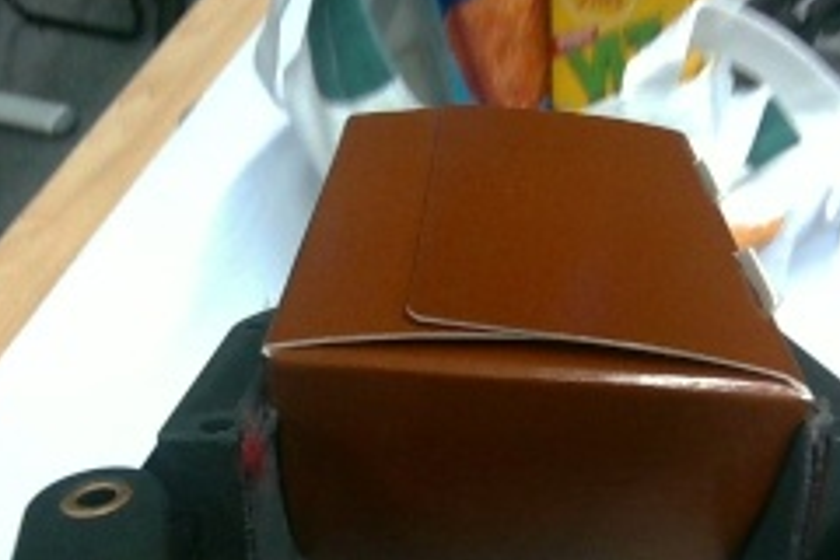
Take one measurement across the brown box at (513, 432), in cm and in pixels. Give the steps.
Real span ≈ 5.2 cm
Edges: (281, 432), (792, 432)
Apparent span = 792 − 281 = 511 px
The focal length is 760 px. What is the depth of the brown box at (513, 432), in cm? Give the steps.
Depth = focal length × real span / apparent span = 760 × 5.2 / 511 = 7.7 cm
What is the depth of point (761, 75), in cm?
31.8
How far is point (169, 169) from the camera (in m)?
0.455
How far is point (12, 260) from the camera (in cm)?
45.6
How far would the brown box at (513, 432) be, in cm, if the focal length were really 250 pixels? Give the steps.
Depth = focal length × real span / apparent span = 250 × 5.2 / 511 = 2.5 cm
